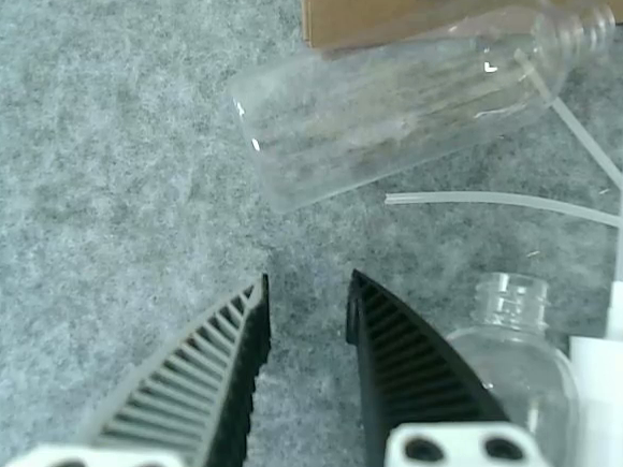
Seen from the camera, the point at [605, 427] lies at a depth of 13.7 cm.
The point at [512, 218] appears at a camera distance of 16.8 cm.
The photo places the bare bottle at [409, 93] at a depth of 16.6 cm.
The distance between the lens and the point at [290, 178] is 17.3 cm.
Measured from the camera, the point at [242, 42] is 19.0 cm away.
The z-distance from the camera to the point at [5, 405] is 17.0 cm.
